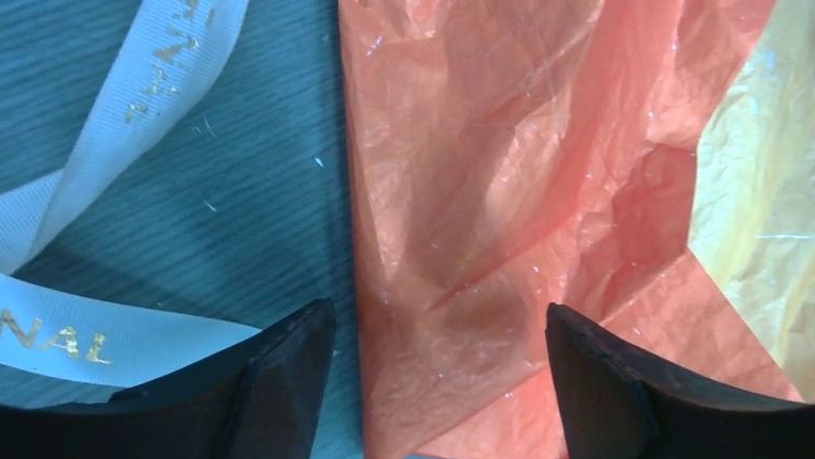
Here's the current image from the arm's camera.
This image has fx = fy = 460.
Looking at the picture, are the fingertips to the right or to the left of the orange paper at (530, 106)?
left
Are the parallel jaws to the right of the ribbon at (68, 336)? (yes/no)
yes
Quick one: in the image, is the orange paper at (530, 106) down or up from the ribbon at (68, 336)?
up
